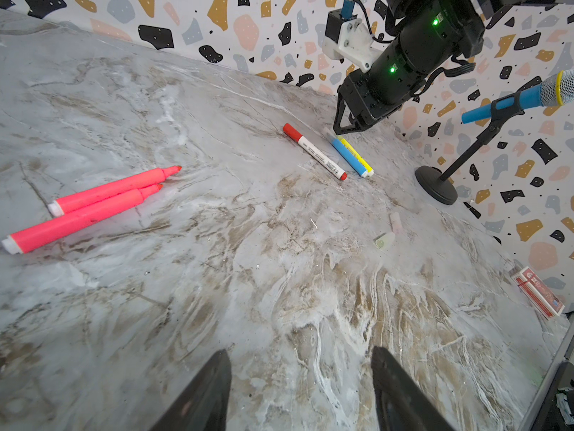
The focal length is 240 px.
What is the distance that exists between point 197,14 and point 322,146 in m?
0.33

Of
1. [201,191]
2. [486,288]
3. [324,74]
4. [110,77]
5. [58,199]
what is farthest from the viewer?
[324,74]

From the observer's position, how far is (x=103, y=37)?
0.42 m

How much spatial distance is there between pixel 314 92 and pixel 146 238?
21.88 inches

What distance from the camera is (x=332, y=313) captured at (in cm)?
26.4

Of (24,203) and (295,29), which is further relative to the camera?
(295,29)

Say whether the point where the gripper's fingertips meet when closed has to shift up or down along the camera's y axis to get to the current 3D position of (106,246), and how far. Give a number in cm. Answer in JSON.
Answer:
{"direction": "up", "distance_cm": 2.8}

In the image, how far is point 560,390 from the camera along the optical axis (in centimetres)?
30.0

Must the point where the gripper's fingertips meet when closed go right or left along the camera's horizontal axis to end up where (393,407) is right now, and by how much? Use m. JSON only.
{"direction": "right", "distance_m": 0.025}

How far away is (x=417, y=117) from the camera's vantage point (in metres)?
0.74

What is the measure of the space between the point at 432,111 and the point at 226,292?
76.8cm

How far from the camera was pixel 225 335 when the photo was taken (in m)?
0.21

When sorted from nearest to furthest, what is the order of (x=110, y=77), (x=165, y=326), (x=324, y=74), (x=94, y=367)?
(x=94, y=367) → (x=165, y=326) → (x=110, y=77) → (x=324, y=74)

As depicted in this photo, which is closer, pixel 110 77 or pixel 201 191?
pixel 201 191

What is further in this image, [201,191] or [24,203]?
[201,191]

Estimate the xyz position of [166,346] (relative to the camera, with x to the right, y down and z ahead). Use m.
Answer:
(-0.094, 0.096, 0.195)

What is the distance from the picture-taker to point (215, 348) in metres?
0.20

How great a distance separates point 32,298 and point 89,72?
30.7 cm

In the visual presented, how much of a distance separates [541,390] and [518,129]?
0.52m

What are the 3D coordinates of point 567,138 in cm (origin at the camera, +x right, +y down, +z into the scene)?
(60.0, -15.5, 47.8)

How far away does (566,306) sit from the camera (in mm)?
490

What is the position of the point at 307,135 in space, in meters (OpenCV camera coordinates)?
(0.044, -0.148, 0.489)

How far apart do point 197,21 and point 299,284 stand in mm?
518

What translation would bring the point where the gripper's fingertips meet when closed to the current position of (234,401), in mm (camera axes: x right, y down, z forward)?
(-47, 82, 94)

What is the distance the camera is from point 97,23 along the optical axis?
1.472ft

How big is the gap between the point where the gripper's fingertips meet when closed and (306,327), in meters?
0.16

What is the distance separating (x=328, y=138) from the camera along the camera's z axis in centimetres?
50.6
